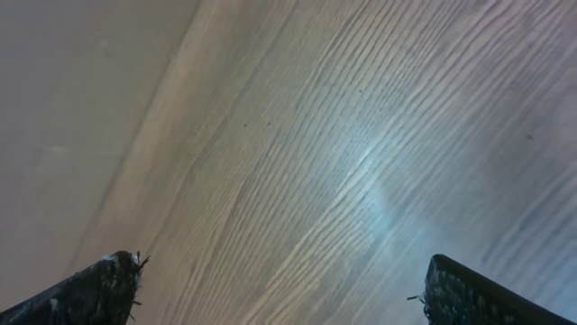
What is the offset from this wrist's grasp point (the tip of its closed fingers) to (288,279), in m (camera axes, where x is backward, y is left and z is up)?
(-0.310, -0.004, -0.129)

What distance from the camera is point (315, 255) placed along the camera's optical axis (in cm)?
38.8

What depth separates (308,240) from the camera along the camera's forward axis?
393 millimetres

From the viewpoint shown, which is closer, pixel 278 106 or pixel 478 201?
pixel 478 201

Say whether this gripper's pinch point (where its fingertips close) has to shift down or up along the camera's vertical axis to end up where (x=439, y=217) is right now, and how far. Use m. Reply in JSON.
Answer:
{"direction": "down", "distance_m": 0.027}

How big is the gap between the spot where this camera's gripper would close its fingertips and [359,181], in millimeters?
286

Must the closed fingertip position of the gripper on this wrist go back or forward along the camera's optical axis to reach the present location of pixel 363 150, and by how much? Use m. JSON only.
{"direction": "forward", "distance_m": 0.268}

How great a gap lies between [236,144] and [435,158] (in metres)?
0.273

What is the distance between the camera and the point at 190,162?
0.489 metres

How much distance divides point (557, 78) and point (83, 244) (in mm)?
816

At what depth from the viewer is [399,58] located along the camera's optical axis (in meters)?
0.346

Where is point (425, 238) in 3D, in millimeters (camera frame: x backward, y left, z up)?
(-330, -159, -88)

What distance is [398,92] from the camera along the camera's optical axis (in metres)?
0.346

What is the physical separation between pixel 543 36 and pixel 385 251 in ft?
0.903

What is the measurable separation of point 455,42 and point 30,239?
0.741 m

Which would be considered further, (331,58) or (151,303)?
(151,303)

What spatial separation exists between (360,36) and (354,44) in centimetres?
1.1

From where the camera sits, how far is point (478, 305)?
0.072 metres

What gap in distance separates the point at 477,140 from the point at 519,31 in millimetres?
116

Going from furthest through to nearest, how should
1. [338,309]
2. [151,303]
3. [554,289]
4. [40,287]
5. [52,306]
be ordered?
1. [40,287]
2. [151,303]
3. [338,309]
4. [554,289]
5. [52,306]

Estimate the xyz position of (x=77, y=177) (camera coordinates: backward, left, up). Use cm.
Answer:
(-52.4, 37.6, -2.9)

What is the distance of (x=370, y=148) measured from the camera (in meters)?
0.359

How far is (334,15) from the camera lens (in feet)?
1.256

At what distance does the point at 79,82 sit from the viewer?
0.431 m

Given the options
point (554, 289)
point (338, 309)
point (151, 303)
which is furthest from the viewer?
point (151, 303)

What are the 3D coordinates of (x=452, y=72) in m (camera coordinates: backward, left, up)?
(-0.322, -0.184, 0.098)

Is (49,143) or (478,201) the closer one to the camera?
(478,201)
